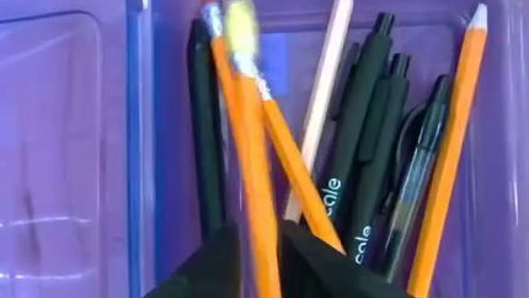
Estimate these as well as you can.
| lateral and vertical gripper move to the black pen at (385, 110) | Right 0.047 m, then up 0.027 m |
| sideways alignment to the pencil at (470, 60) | Right 0.077 m |
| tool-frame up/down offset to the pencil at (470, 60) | Up 0.044 m |
